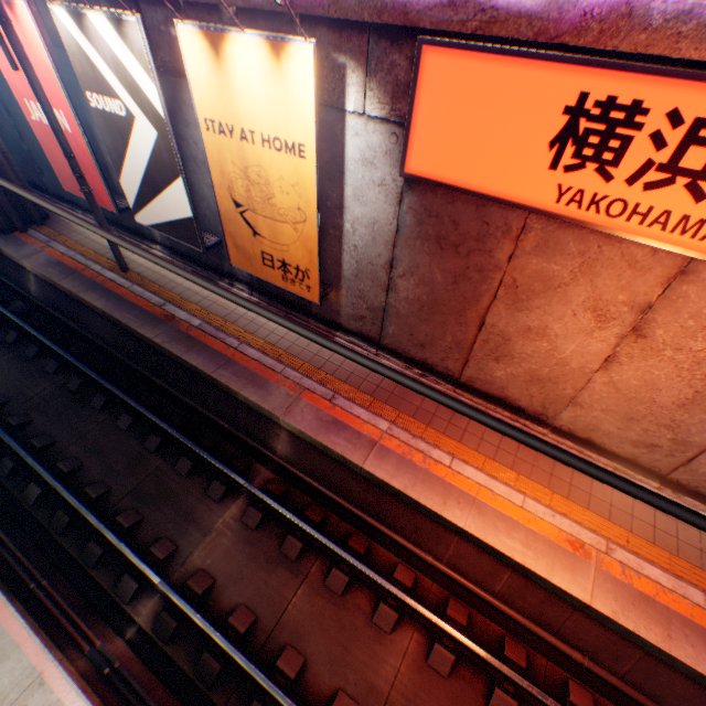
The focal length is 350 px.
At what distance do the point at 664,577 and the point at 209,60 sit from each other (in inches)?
430

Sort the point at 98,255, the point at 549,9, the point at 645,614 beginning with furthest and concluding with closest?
the point at 98,255 → the point at 645,614 → the point at 549,9

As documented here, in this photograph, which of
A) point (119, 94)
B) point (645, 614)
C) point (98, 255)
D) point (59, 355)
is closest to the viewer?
point (645, 614)

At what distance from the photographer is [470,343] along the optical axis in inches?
278

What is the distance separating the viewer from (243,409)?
811cm

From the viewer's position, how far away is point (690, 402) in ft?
17.9

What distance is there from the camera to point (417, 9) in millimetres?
4219

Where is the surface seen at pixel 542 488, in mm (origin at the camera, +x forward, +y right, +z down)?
(6512, 3490, 2493)

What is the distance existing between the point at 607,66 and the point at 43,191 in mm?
17784

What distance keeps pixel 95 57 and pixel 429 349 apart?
882 cm

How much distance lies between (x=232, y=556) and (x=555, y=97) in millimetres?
8552

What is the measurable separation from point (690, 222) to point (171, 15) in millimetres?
8590

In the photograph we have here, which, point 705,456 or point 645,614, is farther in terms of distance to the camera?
point 705,456

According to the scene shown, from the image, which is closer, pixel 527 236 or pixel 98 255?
pixel 527 236

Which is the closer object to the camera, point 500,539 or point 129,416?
point 500,539

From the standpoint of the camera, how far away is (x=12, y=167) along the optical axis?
1102 cm

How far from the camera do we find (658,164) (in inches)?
156

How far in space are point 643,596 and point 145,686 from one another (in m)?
7.61

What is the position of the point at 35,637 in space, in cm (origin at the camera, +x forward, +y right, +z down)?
(475, -427, 382)

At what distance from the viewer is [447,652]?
223 inches

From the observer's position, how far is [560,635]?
5875mm

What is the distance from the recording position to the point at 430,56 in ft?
14.7

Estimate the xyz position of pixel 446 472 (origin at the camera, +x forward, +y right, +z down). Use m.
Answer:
(6.65, 1.76, 2.26)
